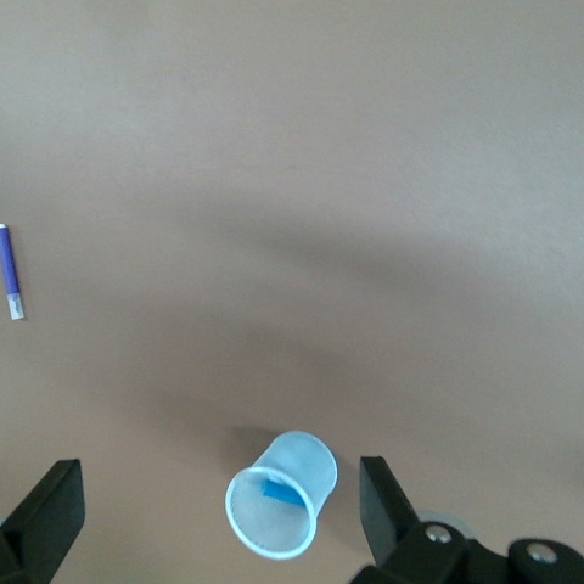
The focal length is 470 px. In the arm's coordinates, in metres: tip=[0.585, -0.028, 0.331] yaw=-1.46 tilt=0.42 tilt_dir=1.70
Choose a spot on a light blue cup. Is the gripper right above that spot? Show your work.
Light blue cup: at (275, 499)
Where the gripper would land: (374, 313)
Offset right in the image ≈ -0.092 m
Offset up in the image ≈ -0.198 m
Image right, in the arm's axes = (cos(yaw), sin(yaw)) = (cos(-1.46), sin(-1.46)) = (0.111, -0.994)
Image up, in the arm's axes = (-sin(yaw), cos(yaw)) = (0.994, 0.111)
Move = offset right × image right + offset up × image up = -0.092 × (0.111, -0.994) + (-0.198) × (0.994, 0.111) = (-0.207, 0.069) m
New position = tip + move = (0.585, -0.028) + (-0.207, 0.069) = (0.378, 0.041) m
Distance to move = √((-0.207)² + 0.069²) = 0.218 m
Lined up (within 0.02 m)? 0.218 ≥ 0.02, so no
